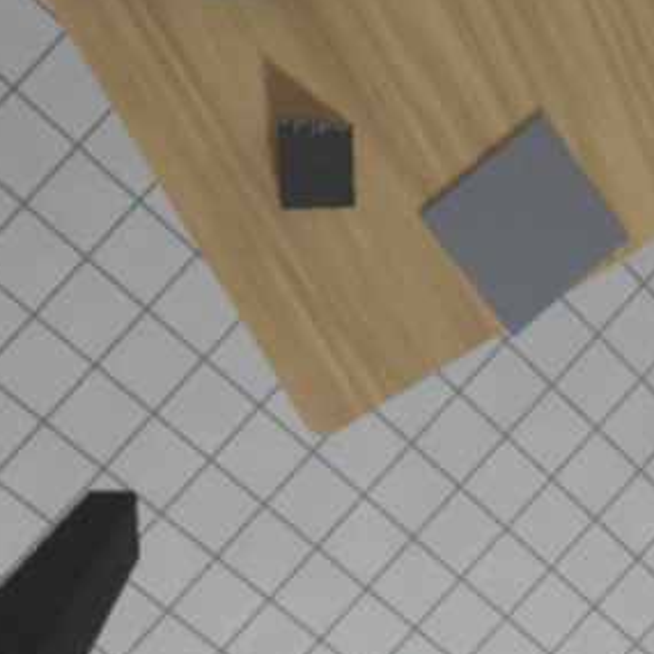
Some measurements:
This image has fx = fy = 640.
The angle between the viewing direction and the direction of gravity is 11 degrees.
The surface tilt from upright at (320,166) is 51 degrees.
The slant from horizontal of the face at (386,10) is 0 degrees.
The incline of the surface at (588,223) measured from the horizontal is 0 degrees.
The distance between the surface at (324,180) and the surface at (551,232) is 13.8 cm.
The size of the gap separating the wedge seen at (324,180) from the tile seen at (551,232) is 3.7 cm.
